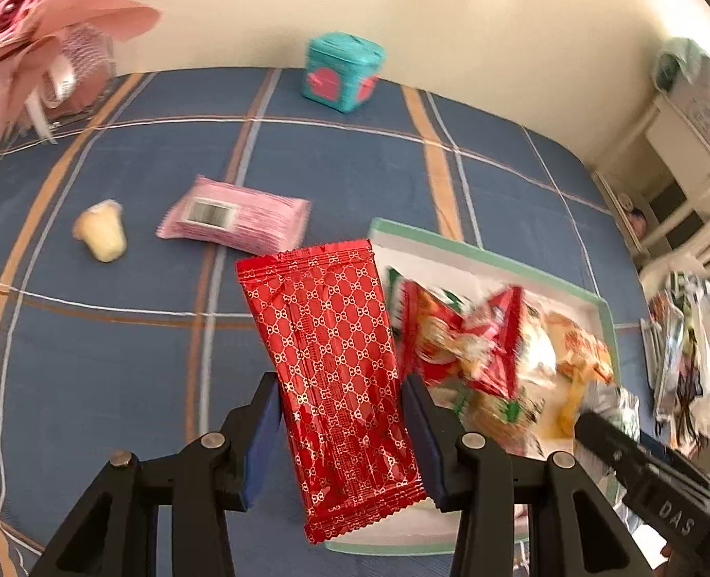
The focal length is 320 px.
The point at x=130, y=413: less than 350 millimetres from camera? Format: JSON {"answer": true}
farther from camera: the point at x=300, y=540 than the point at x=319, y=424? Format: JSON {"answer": true}
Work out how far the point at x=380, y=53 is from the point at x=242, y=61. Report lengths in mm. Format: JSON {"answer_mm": 213}
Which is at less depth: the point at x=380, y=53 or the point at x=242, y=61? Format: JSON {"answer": "point at x=380, y=53"}
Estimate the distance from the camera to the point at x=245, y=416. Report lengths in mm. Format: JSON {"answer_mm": 85}
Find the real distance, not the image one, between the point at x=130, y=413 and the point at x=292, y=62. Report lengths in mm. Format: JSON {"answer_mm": 480}
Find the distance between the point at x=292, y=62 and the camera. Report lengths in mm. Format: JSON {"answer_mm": 379}
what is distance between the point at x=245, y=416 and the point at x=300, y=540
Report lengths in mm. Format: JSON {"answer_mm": 138}
